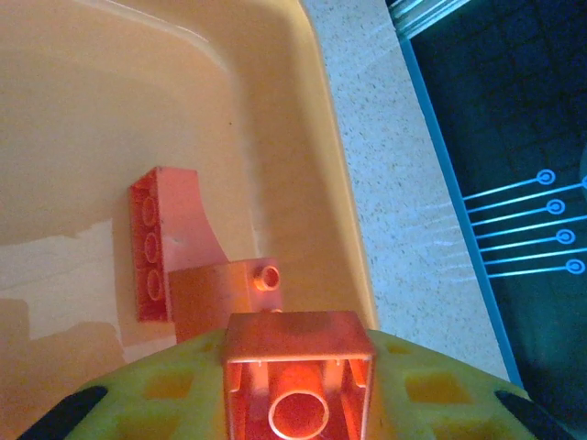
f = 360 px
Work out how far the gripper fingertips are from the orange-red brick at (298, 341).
0.7 inches.

